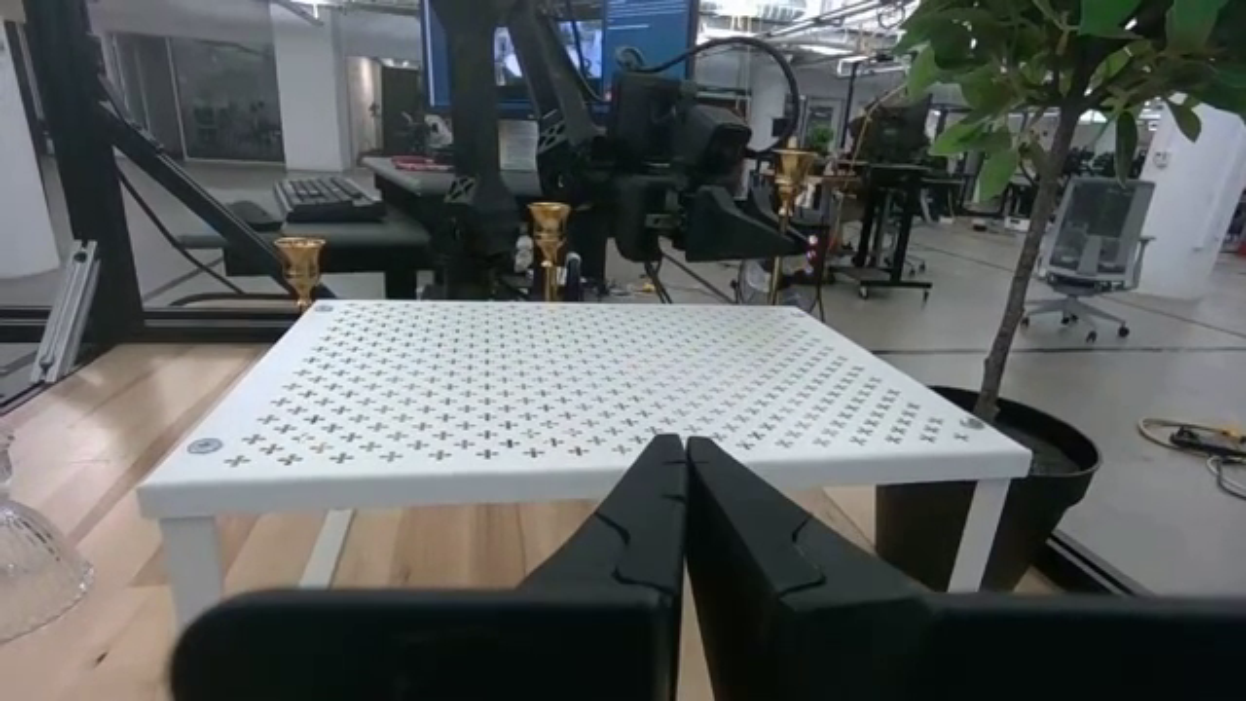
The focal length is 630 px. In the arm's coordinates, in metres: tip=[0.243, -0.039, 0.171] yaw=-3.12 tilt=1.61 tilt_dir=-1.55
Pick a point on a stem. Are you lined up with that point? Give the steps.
Stem: at (1062, 143)
Going straight down, the gripper lands at: (655, 696)
Offset right in the image ≈ 0.215 m
Offset up in the image ≈ 0.247 m
Image right, in the arm's axes = (cos(yaw), sin(yaw)) = (cos(-3.12), sin(-3.12)) = (-1.000, -0.022)
Image up, in the arm's axes = (-sin(yaw), cos(yaw)) = (0.022, -1.000)
Move = offset right · image right + offset up · image up = 0.215 · (-1.000, -0.022) + 0.247 · (0.022, -1.000) = (-0.210, -0.252) m
New position = tip + move = (0.243, -0.039) + (-0.210, -0.252) = (0.033, -0.291) m
Distance to move = √((-0.210)² + (-0.252)²) = 0.328 m
Lined up (within 0.02 m)? 0.328 ≥ 0.02, so no
